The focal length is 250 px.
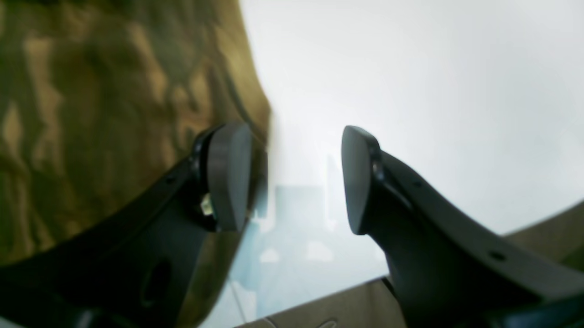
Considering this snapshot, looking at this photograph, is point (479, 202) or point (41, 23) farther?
point (479, 202)

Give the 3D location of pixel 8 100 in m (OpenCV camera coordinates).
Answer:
(-0.180, -0.040, 0.154)

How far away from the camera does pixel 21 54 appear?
15.2 centimetres

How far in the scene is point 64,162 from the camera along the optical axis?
0.531 feet

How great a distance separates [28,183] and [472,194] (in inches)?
12.92

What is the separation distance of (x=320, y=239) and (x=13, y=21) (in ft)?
0.812

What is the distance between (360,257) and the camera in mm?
202

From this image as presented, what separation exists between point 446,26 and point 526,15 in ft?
0.239

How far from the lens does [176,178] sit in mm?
80

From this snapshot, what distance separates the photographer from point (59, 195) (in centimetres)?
16.4

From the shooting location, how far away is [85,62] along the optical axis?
0.157 metres

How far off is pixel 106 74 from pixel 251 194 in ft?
0.402

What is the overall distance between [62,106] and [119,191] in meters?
0.064

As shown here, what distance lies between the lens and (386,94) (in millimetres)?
187

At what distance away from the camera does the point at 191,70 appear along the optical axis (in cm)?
16.6

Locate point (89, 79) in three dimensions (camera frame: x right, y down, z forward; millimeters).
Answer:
(-131, -54, 160)

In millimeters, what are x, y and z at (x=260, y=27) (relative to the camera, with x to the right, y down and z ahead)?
(-22, -93, 168)

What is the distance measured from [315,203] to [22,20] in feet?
0.732

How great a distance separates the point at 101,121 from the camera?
0.164m
